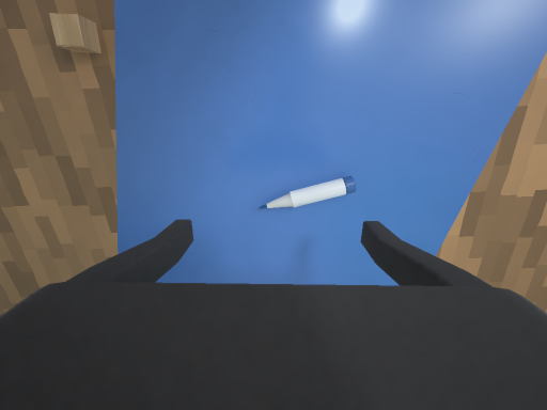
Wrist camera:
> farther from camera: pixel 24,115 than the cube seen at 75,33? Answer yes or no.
yes
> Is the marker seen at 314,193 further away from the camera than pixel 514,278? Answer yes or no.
no
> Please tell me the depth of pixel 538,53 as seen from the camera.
17.9 cm
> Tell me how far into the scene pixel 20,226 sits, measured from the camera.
24.0 cm
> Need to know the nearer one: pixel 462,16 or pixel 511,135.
pixel 462,16
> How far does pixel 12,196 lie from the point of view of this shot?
22.9 cm
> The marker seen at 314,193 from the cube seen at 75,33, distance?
20.4 cm
